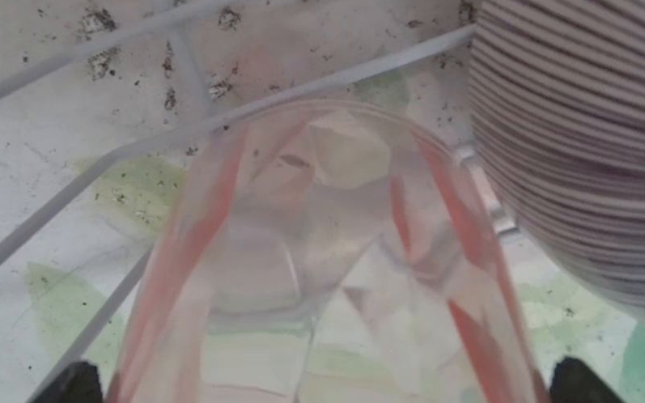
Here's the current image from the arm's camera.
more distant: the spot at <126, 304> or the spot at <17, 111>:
the spot at <126, 304>
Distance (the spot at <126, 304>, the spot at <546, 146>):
13.9 cm
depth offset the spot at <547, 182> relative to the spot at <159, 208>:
-6.4 cm
